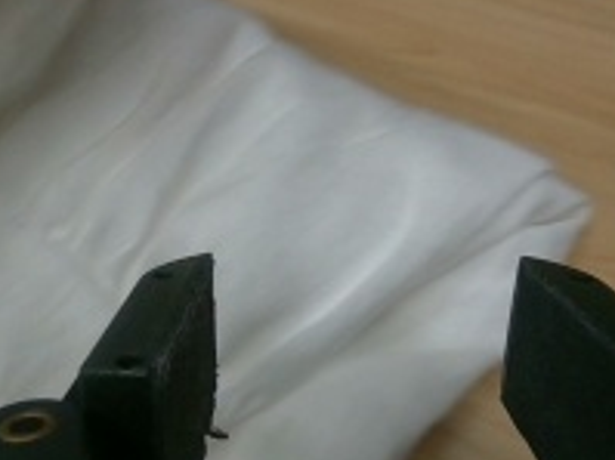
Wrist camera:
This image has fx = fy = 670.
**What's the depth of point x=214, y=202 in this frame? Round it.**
22 centimetres

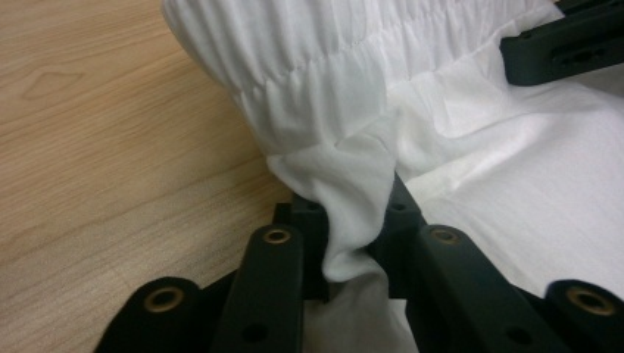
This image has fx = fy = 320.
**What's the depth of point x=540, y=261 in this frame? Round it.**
9 centimetres

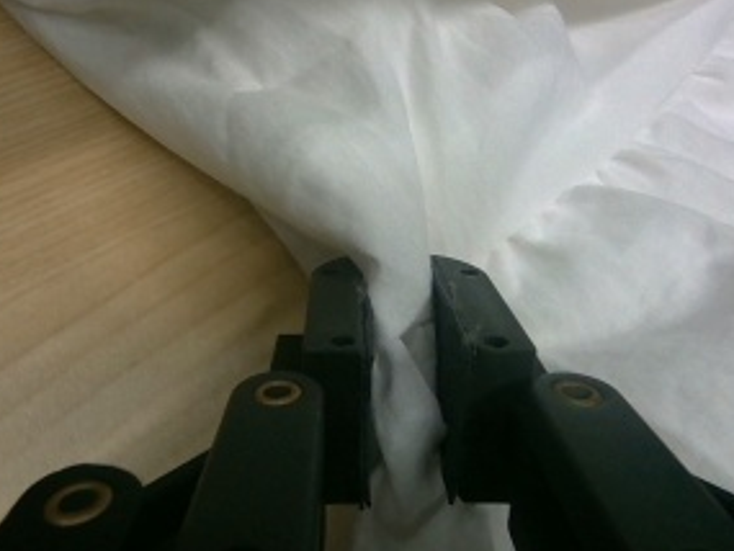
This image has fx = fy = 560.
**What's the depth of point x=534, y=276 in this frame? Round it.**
13 centimetres

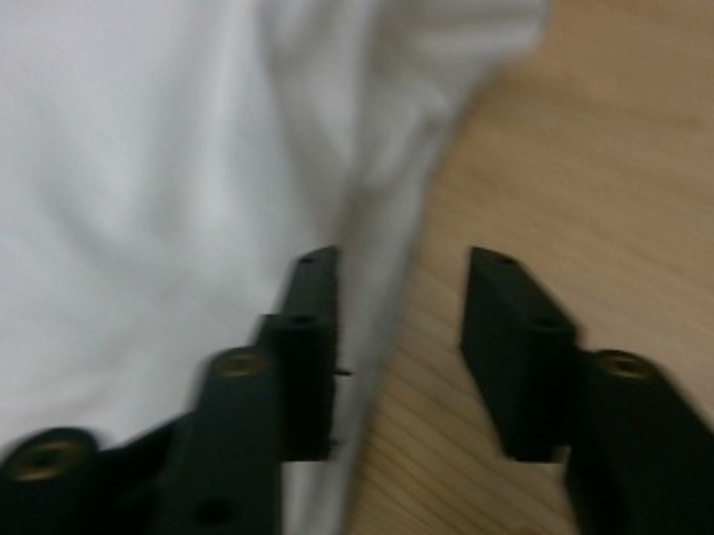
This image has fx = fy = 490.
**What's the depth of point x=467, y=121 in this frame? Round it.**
20 centimetres

